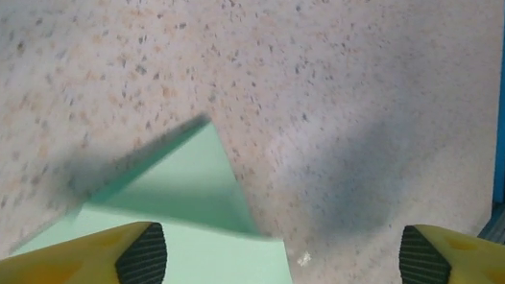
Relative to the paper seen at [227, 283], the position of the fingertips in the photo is higher.
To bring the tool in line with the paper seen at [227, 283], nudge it left.
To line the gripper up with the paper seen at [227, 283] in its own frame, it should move 2.9 centimeters left and 10.3 centimeters down.
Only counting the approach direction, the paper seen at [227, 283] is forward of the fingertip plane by 6.5 centimeters.
